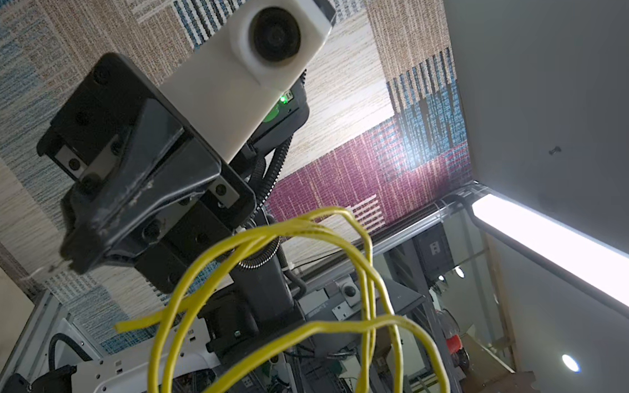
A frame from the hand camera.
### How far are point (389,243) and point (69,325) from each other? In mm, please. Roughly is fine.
735

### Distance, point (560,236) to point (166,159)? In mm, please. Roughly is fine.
744

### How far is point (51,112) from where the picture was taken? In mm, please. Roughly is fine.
584

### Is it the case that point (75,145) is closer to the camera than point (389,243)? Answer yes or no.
Yes

